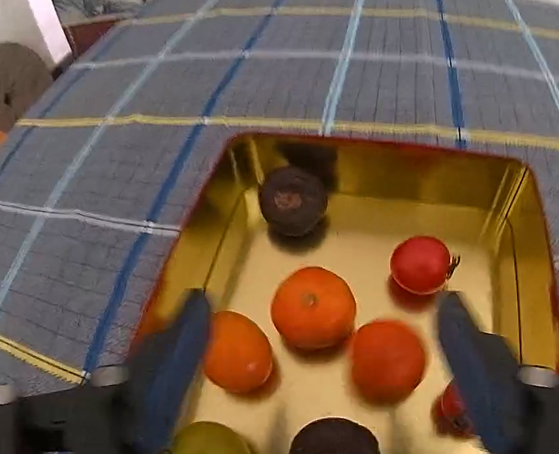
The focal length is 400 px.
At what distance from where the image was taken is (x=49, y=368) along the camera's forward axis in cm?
20.8

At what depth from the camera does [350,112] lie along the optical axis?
304 millimetres

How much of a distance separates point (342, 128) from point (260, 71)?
0.12 m

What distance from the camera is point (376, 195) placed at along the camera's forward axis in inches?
9.76

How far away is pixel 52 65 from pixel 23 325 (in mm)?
1714

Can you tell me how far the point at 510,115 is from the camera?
0.922 ft

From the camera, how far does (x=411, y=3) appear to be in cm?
42.2

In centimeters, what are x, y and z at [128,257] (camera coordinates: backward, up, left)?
(-25.0, -2.1, 9.9)

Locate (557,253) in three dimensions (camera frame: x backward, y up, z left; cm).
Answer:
(-20.3, -2.0, -16.8)

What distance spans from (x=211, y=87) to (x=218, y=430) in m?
0.29

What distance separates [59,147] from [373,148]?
0.29 m

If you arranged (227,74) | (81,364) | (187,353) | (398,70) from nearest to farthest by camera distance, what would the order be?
(187,353)
(81,364)
(398,70)
(227,74)

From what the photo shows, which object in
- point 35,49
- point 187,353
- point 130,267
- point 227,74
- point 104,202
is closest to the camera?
point 187,353

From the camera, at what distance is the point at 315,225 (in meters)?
0.24

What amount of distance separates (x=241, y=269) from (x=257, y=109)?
5.87 inches

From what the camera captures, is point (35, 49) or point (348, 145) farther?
point (35, 49)

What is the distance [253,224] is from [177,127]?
0.422 feet

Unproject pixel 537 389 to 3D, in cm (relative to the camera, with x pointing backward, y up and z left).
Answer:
(-6.6, -3.5, -5.2)

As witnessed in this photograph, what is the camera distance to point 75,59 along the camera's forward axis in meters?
1.54

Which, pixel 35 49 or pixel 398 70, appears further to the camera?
pixel 35 49

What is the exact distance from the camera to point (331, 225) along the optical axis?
0.24 meters

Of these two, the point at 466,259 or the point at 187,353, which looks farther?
the point at 466,259

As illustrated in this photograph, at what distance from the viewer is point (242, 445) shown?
0.16 meters
